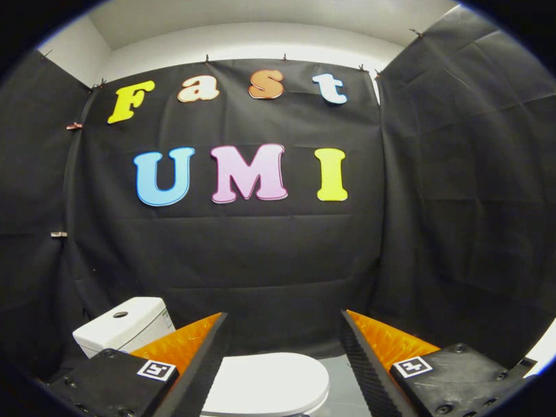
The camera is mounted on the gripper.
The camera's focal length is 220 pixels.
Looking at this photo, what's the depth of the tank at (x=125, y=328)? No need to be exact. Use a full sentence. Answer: Measured from the camera, the tank at (x=125, y=328) is 0.35 m away.
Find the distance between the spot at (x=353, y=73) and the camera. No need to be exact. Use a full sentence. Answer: The distance from the camera to the spot at (x=353, y=73) is 1.32 m.
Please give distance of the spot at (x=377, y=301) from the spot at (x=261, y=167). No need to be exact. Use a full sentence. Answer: From the spot at (x=377, y=301) to the spot at (x=261, y=167) it is 1.03 m.
